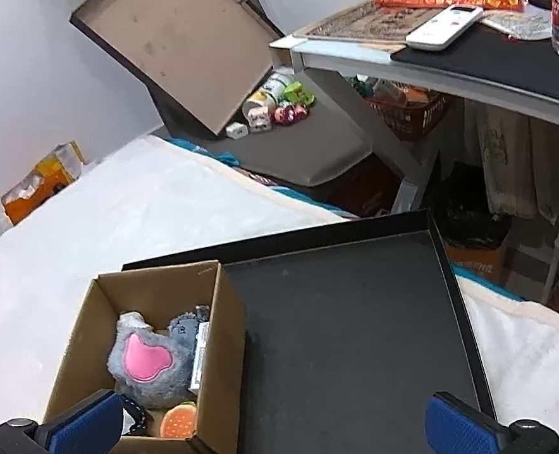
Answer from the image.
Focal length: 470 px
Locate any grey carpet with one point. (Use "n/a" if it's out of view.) n/a
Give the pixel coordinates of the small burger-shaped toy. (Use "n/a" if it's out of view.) column 178, row 420
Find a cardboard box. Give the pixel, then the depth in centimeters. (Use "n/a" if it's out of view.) column 215, row 331, 42.0 centimetres
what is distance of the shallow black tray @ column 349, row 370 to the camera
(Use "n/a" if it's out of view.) Approximately 46.1 centimetres
